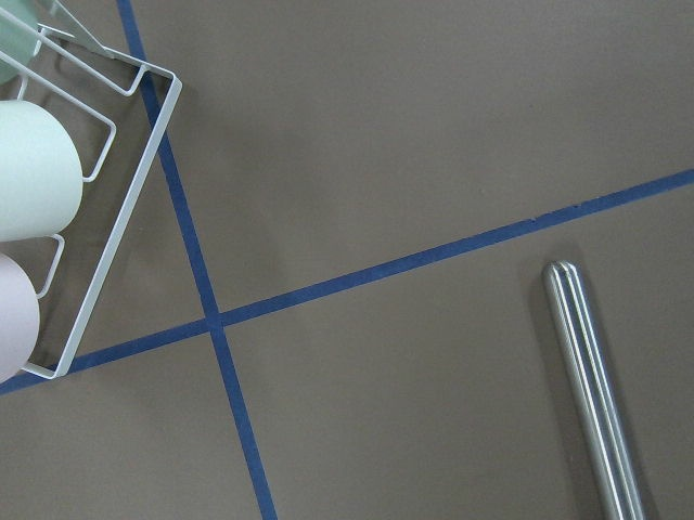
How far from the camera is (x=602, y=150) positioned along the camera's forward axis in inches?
13.94

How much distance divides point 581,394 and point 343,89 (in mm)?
268

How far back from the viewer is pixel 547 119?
14.02 inches

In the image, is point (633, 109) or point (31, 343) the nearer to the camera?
point (31, 343)

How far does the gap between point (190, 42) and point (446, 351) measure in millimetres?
286

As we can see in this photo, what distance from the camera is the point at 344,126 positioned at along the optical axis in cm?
35.9

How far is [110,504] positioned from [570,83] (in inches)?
17.13

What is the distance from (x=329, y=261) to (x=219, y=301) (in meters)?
0.081

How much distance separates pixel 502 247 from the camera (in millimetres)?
351

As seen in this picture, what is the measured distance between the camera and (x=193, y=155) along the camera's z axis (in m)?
0.359

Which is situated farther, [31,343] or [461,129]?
[461,129]

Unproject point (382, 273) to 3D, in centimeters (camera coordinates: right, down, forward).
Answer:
(2.4, 0.7, 35.2)

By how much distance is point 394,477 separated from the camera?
0.342 metres

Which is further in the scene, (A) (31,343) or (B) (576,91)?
(B) (576,91)

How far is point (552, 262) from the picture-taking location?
347mm

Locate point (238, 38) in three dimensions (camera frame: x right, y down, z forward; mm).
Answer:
(-79, -162, 364)

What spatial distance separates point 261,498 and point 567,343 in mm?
233

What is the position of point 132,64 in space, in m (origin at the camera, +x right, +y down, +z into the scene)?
(-0.153, -0.142, 0.360)

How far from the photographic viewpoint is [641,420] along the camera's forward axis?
1.120ft

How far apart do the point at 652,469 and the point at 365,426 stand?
0.195 metres

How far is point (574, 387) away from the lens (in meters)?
0.342
